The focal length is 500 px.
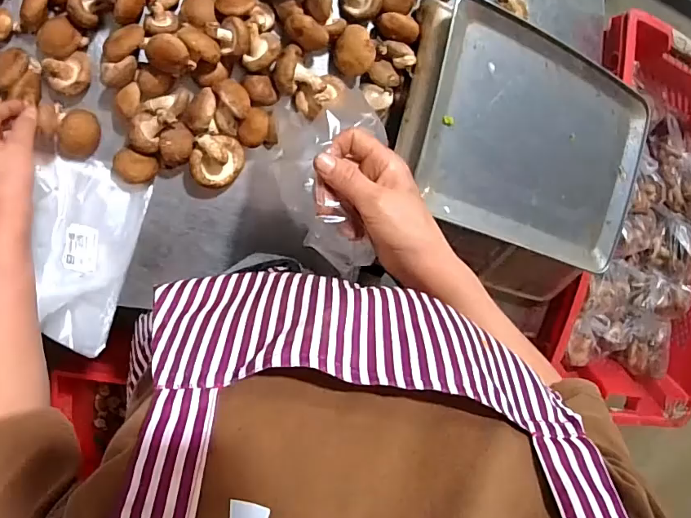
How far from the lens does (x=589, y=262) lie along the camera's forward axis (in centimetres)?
61.0

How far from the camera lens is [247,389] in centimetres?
25.9

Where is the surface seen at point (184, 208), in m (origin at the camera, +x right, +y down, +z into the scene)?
(-0.189, -0.060, 0.568)

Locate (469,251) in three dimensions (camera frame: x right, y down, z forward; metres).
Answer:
(0.161, -0.009, 0.629)

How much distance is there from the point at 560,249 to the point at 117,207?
0.54 metres

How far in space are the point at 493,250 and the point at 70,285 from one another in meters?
0.53

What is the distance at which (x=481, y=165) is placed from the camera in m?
0.53

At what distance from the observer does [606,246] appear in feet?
2.00

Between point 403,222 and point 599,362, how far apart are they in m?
0.69

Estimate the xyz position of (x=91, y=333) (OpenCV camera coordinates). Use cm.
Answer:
(-30.2, 9.3, 54.6)

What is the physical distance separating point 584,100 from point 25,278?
0.65 meters

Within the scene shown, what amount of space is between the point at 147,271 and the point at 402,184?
13.19 inches

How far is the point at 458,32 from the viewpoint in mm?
472

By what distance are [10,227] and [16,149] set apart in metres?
0.08

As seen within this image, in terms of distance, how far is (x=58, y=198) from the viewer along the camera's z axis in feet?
1.67

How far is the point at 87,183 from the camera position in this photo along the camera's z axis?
51.2 centimetres

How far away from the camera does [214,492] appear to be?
0.672 ft

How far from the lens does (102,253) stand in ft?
1.75
